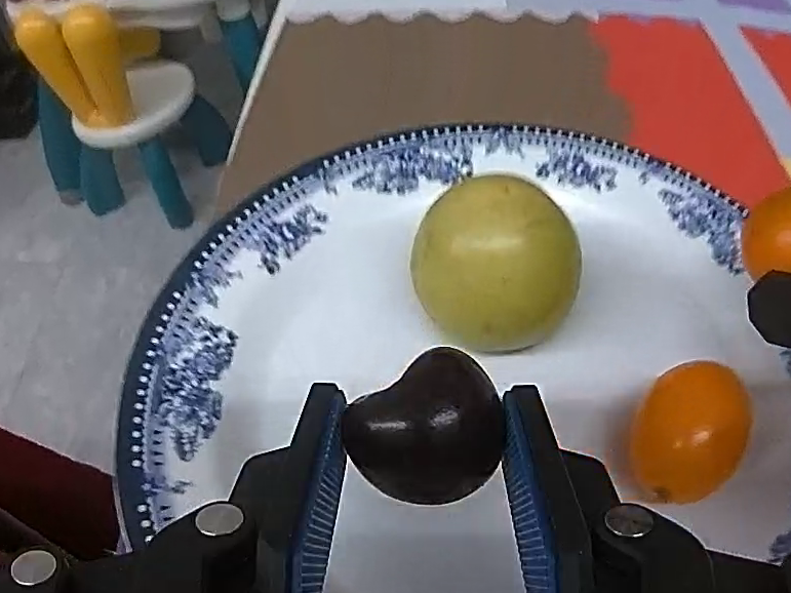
comparing the green round fruit at column 495, row 260 and the dark plum, the one that's actually smaller is the dark plum.
the location of the green round fruit at column 495, row 260 relative to the dark plum at column 423, row 439, in camera left/right, up/down, forward/back: 18 millimeters right, 29 millimeters up and 55 millimeters forward
